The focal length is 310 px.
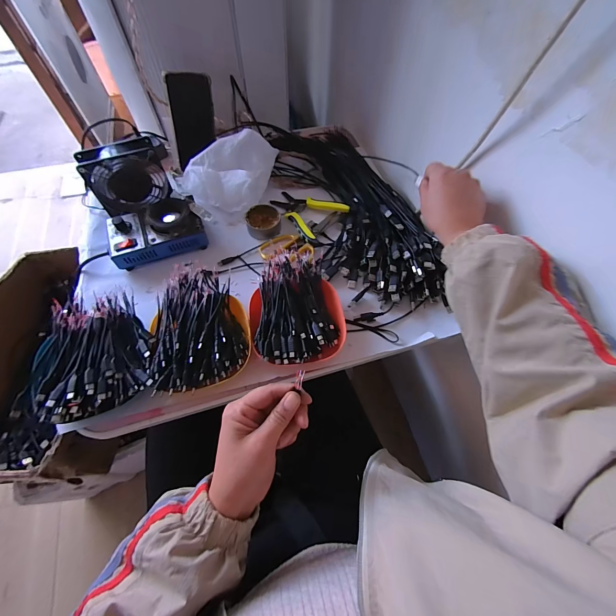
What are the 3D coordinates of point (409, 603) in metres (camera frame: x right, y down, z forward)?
(0.067, 0.192, 0.202)

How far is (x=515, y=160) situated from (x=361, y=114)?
47.1 centimetres

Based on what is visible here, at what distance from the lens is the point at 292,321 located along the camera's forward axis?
435 millimetres

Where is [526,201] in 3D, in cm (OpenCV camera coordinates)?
(25.7, -12.5, 34.8)

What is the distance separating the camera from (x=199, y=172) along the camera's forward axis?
0.571 metres

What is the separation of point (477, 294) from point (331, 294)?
0.207m

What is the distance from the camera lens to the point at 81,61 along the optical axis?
1.218m

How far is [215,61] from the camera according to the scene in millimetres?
576

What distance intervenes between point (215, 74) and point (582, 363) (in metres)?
0.731

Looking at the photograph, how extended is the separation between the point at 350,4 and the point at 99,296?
2.411 feet

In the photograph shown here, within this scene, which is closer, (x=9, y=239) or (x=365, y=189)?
(x=365, y=189)

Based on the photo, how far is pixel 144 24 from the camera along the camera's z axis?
1.748 ft

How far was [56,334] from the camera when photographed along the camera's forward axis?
0.426 metres

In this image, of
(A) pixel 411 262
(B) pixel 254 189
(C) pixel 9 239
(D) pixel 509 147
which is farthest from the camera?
(C) pixel 9 239

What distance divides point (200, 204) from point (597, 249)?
599mm

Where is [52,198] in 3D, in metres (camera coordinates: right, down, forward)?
(-1.092, -0.473, 1.348)

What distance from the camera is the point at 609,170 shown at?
26.2 centimetres

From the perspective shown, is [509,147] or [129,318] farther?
[129,318]

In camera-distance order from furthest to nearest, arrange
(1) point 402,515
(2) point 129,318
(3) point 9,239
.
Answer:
(3) point 9,239 > (2) point 129,318 > (1) point 402,515

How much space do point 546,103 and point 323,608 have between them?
50.2cm

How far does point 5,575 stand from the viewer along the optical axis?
0.748 meters

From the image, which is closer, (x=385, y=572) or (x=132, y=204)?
(x=385, y=572)

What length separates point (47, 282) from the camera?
0.746 m
